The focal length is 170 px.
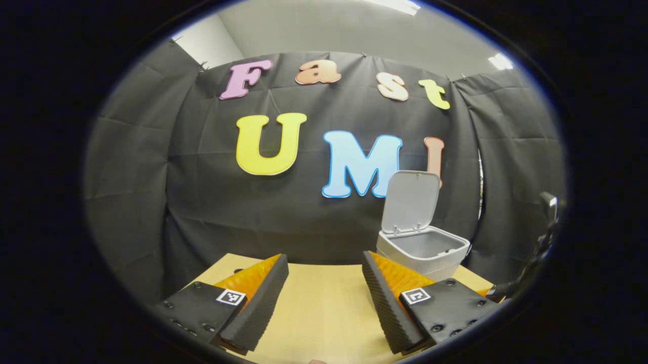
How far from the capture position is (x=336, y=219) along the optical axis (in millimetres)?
697

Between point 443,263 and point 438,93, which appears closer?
point 443,263

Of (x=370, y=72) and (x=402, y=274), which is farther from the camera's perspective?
(x=370, y=72)

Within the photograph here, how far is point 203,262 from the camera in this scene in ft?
2.125

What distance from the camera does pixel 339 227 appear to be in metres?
0.699

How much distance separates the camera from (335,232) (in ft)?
2.294

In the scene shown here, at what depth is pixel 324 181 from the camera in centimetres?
68.4

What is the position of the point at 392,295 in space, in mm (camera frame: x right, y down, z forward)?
(40, 69, 65)

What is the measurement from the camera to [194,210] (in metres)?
0.628

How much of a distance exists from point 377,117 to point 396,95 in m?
0.200

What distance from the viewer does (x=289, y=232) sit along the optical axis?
0.679 m

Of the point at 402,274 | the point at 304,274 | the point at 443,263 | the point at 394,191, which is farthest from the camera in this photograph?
the point at 304,274

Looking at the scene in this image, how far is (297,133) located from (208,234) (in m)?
0.720

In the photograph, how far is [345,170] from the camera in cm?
66.3

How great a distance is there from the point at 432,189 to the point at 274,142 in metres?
0.649

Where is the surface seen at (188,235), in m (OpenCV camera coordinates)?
(-0.729, 0.300, 0.626)

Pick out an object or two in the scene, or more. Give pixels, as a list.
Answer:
- bin (422,251)
- desk (324,308)

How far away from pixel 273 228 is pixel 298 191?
0.220m
